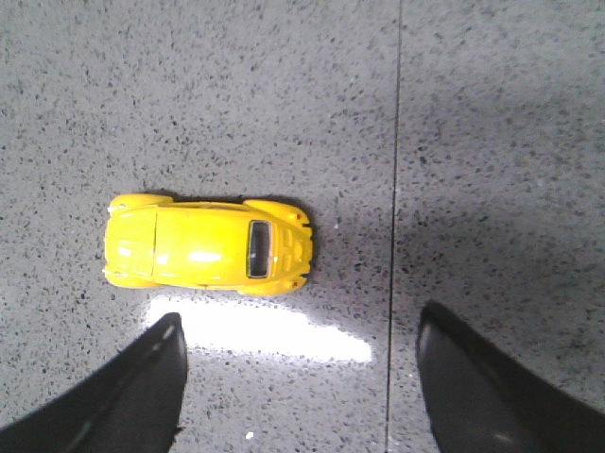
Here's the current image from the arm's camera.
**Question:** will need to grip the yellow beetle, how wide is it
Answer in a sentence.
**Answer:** The real-world width of the yellow beetle is close to 4.1 cm.

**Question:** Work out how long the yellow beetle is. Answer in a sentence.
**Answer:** Judging from the image, the yellow beetle is about 10.3 cm long.

